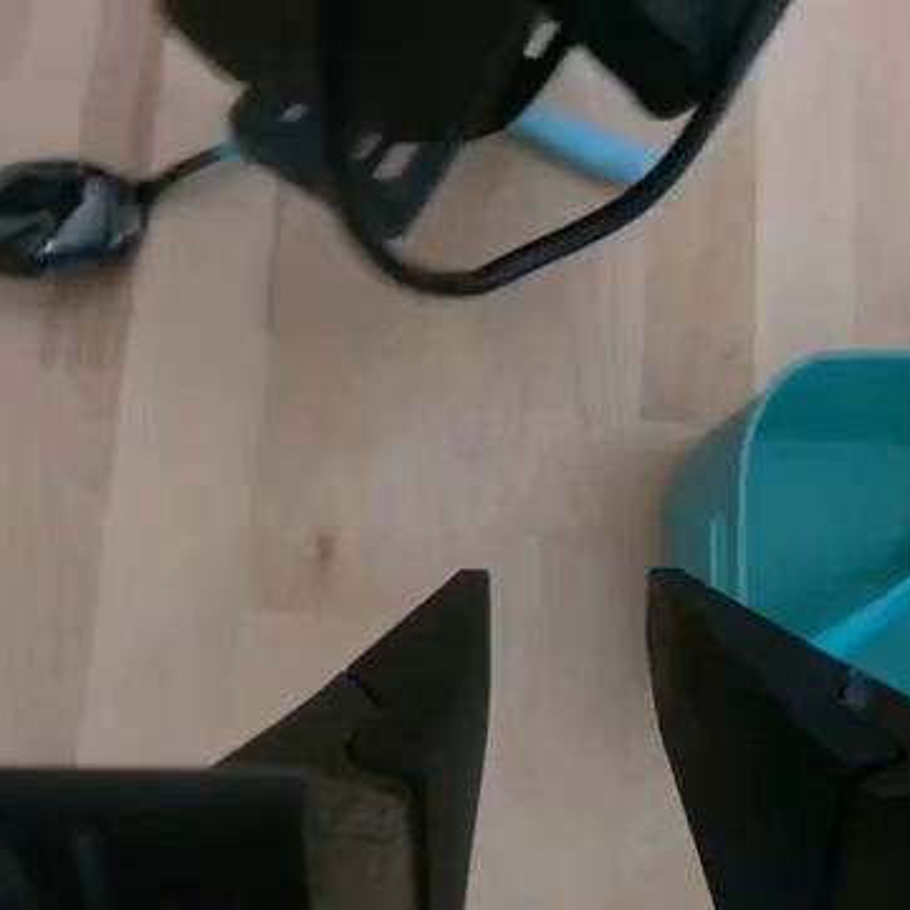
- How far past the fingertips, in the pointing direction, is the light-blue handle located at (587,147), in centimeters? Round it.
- It's 25 cm.
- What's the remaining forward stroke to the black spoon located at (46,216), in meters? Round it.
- 0.17 m more.
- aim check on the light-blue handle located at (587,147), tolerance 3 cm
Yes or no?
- No
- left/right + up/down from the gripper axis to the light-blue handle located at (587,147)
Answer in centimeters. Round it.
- Shift 3 cm right and 6 cm up.
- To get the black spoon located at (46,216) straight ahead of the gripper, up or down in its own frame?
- Move the gripper up.
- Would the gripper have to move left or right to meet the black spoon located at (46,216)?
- It's left for the black spoon located at (46,216).
